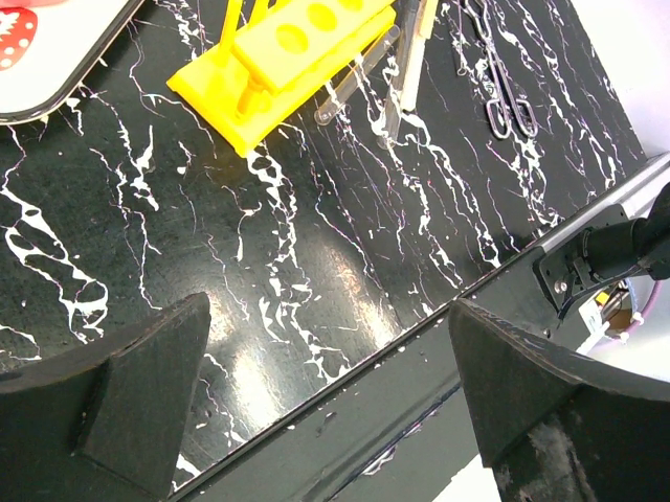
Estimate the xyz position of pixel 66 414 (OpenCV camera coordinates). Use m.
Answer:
(-0.045, 0.027, 0.068)

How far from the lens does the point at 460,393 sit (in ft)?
1.195

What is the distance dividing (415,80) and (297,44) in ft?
0.626

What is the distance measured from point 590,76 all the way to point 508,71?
17.7 centimetres

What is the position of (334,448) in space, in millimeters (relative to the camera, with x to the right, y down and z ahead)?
(-2, 147, 308)

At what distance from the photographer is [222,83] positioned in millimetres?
310

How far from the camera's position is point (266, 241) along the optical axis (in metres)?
0.319

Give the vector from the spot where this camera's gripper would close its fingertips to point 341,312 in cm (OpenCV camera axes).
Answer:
(0.6, 2.8, 18.6)

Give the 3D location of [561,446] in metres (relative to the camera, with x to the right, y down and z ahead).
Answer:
(0.044, 0.037, 0.078)

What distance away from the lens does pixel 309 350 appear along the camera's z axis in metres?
0.316

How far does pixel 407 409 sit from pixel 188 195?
24.5cm

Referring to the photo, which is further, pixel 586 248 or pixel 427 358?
pixel 586 248

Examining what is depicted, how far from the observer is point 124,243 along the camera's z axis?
0.274 m

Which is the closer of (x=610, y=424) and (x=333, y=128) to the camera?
(x=610, y=424)

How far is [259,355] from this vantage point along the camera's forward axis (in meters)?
0.299

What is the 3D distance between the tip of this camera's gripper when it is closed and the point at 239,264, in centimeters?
17.2

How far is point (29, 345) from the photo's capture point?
241mm

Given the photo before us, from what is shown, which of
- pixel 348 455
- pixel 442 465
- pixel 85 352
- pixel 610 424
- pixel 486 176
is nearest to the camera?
pixel 610 424

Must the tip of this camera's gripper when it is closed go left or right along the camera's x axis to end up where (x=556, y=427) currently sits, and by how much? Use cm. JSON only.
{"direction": "right", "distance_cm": 4.5}

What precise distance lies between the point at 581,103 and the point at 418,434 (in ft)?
1.628

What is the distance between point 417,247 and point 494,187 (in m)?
0.133

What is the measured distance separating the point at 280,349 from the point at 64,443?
0.795 feet

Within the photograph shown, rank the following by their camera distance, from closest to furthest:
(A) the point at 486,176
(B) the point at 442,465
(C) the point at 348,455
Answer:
(C) the point at 348,455, (B) the point at 442,465, (A) the point at 486,176

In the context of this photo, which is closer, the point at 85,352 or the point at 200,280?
the point at 85,352

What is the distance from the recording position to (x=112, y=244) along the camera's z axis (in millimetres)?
271

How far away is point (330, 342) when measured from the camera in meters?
0.325

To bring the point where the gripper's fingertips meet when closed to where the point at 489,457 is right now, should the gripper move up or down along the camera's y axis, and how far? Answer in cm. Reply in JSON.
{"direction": "down", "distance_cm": 3.7}
